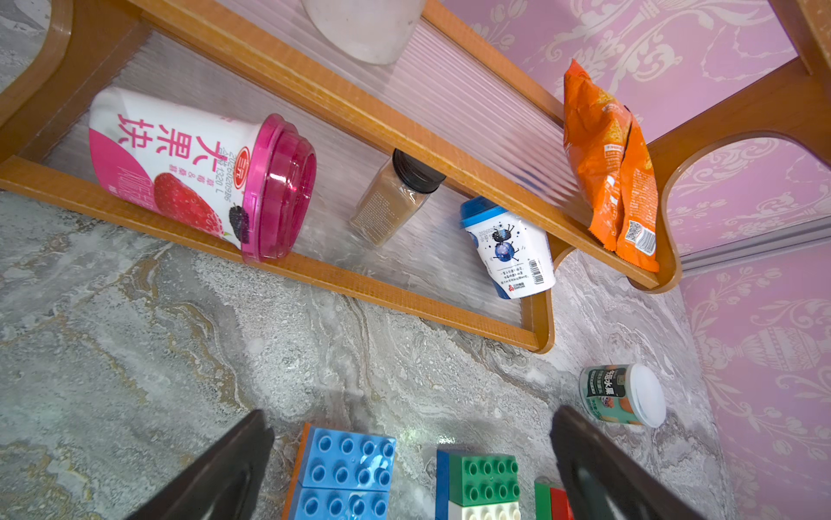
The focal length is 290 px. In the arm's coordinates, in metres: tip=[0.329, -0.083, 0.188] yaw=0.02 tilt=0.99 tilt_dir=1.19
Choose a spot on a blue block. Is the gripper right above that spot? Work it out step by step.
Blue block: pixel (344, 468)
Going straight down, the gripper lands at: (300, 404)
Gap right in the image: about 0.026 m
Gap up in the image: about -0.037 m
Image right, in the arm's axes = (cos(yaw), sin(yaw)) = (cos(0.02), sin(0.02)) = (1.000, 0.020)
Image up, in the arm's axes = (-sin(yaw), cos(yaw)) = (-0.020, 1.000)
Move = gap right * image right + gap up * image up = 0.026 * (1.000, 0.020) + (-0.037) * (-0.020, 1.000) = (0.027, -0.036) m
Goal = tip + move = (0.329, -0.083) + (0.027, -0.036) = (0.356, -0.119) m
Distance to move = sqrt(0.027^2 + (-0.036)^2) = 0.045 m
Lined up (within 0.02 m)? 0.045 >= 0.02, so no
